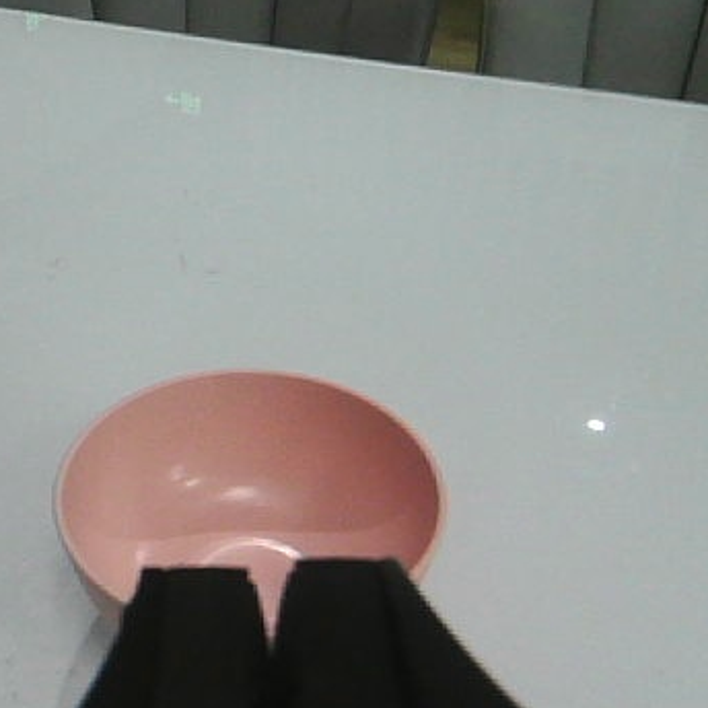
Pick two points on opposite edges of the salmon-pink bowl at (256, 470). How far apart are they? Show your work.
Physical span ≈ 13.3 cm
Edge pixels: (56, 486), (442, 513)
Span in the image = √((442 - 56)² + (513 - 486)²) = 387 px
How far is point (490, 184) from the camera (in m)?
0.672
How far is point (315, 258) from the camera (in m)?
0.594
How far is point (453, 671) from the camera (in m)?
0.088
